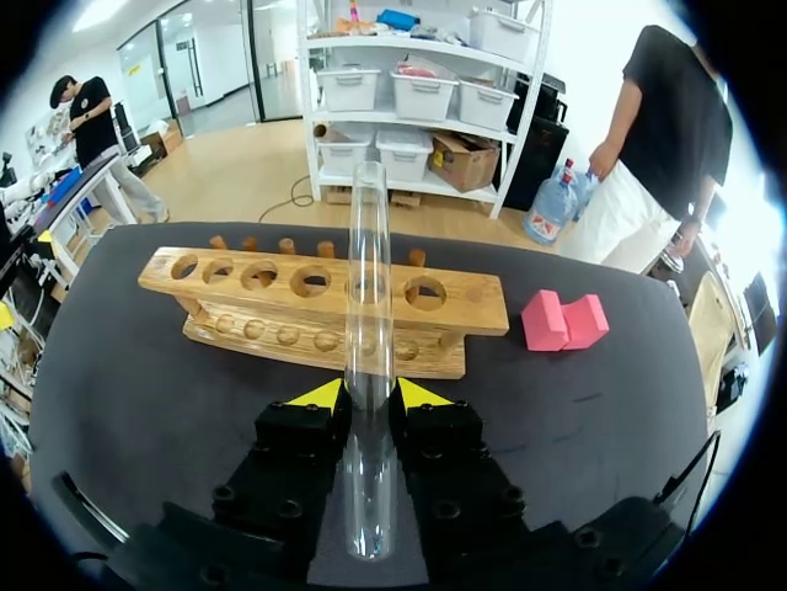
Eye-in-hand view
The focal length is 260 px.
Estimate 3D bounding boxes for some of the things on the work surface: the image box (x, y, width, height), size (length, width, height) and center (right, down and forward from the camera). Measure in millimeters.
pink block: [521, 291, 48, 60], [44, 35, 39], [139, 27, 206] mm

